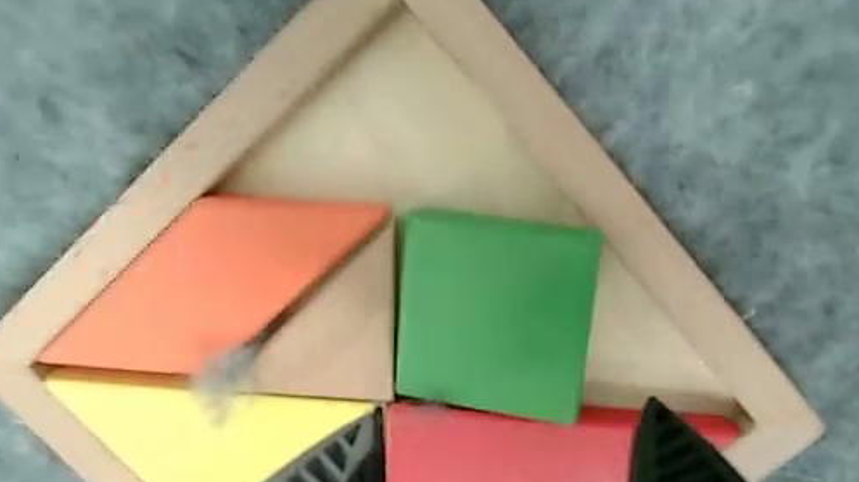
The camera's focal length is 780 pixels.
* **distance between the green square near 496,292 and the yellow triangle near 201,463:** 2.8 inches.
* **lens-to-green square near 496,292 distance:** 5.7 inches.
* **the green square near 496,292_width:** 1.4 inches.
